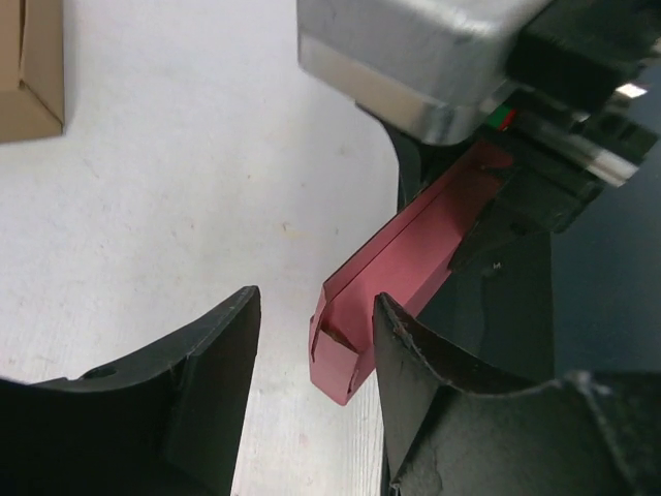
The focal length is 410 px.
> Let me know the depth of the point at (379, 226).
approximately 15.3 in
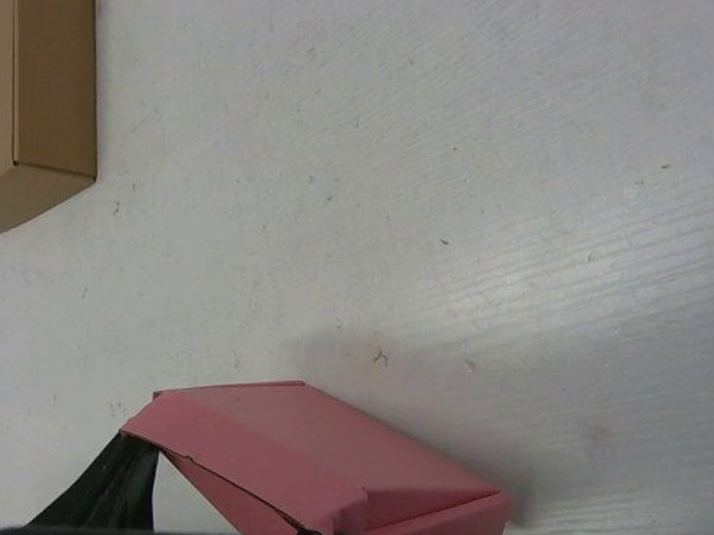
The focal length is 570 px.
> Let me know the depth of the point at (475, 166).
approximately 9.1 in
